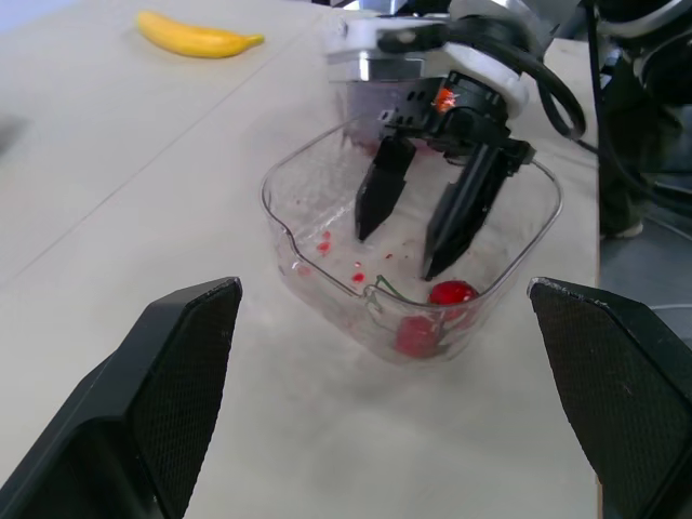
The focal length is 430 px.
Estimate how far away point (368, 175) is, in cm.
28.8
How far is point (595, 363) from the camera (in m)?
0.076
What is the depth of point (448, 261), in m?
0.230
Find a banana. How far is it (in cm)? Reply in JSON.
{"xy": [181, 38], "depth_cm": 52.9}
